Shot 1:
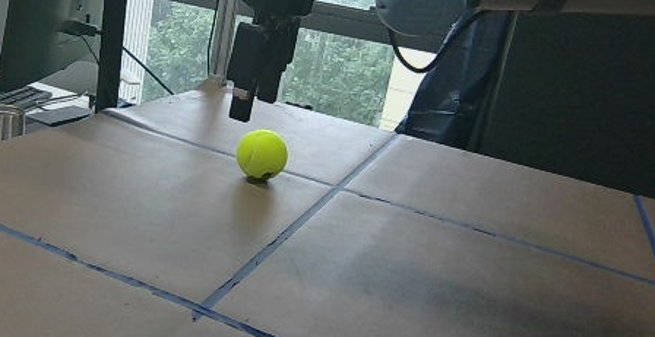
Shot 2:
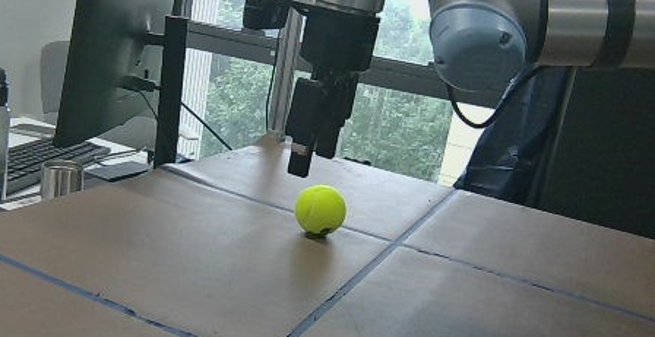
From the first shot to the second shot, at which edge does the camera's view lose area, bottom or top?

bottom

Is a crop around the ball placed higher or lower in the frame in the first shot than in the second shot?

higher

